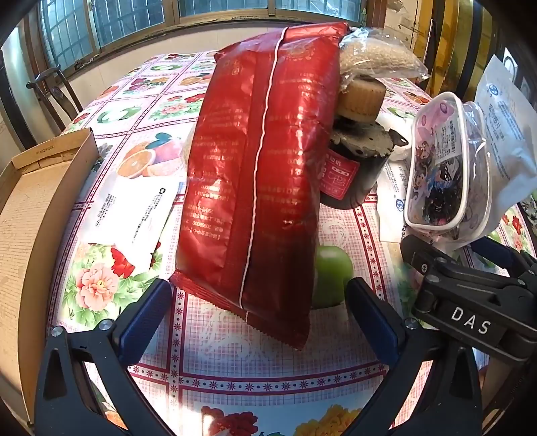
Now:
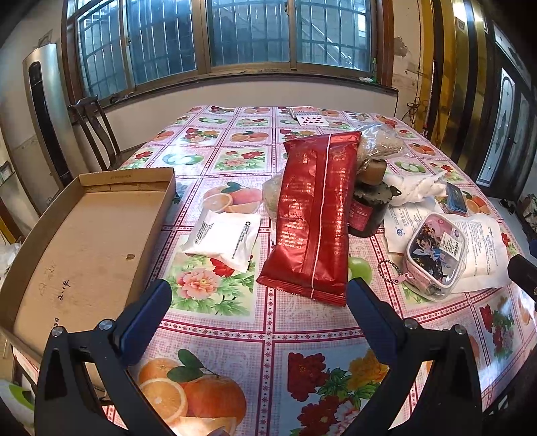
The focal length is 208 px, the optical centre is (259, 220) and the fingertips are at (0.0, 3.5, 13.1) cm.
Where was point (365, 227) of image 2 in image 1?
[347, 195]
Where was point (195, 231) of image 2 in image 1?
[97, 209]
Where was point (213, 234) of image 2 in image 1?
[114, 212]
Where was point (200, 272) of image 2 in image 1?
[99, 269]
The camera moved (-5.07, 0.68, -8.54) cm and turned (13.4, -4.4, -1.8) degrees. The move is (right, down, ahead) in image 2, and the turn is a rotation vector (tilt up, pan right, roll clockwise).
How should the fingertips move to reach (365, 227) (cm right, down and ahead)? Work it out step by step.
Match in image 1: (347, 195)
Lens distortion: too large to triangulate
Estimated depth ≈ 21.1 cm
Right of the camera ≈ 12.0 cm
Down from the camera ≈ 0.9 cm
From the fingertips = (right, down, depth) − fingertips = (12.0, 0.9, 21.1) − (0.0, 3.5, 13.1) = (12.0, -2.6, 8.0) cm
Between the fingers? no
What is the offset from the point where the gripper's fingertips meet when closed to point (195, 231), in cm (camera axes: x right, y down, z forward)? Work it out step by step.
Match in image 1: (97, 209)
Lens distortion: too large to triangulate
Estimated depth ≈ 22.2 cm
Right of the camera ≈ -7.1 cm
Down from the camera ≈ 1.3 cm
From the fingertips = (right, down, depth) − fingertips = (-7.1, 1.3, 22.2) − (0.0, 3.5, 13.1) = (-7.1, -2.2, 9.1) cm
Between the fingers? no
